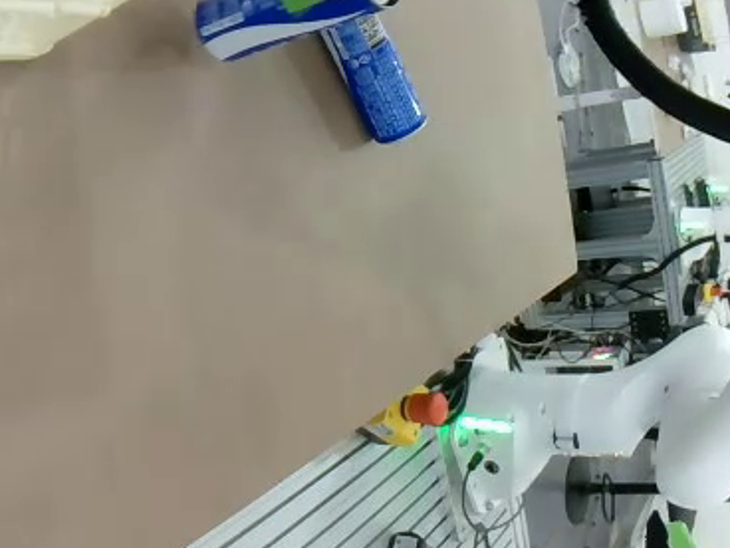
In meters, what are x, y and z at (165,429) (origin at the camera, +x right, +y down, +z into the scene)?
(-0.142, 0.110, 0.491)

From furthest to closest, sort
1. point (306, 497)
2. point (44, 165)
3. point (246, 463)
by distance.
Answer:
point (306, 497) → point (246, 463) → point (44, 165)

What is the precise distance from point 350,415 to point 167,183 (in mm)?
305

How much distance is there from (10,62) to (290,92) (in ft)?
0.98

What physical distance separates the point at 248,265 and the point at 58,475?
24.0 cm

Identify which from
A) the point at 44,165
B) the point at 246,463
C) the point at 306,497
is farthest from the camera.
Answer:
the point at 306,497

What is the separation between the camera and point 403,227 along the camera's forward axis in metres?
0.82

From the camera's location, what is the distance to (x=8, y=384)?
0.38 metres

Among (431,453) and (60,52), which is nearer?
(60,52)

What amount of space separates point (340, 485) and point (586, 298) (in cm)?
196.9

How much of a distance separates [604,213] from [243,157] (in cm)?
217.4

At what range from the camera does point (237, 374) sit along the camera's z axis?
1.852ft

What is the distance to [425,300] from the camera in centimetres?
84.5

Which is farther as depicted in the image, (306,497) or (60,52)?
(306,497)

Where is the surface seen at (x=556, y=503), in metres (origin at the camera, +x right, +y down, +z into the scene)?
(0.904, 1.085, 3.207)

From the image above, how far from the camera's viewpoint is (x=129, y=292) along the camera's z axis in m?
0.47

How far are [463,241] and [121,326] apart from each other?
54.9cm

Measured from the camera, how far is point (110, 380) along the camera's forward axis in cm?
45.2

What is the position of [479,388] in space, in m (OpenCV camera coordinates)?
(0.163, 0.163, 1.013)

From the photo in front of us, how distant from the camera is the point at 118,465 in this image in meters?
0.45

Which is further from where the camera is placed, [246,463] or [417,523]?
[417,523]

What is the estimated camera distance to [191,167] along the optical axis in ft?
1.74

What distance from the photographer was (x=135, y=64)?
0.48 meters
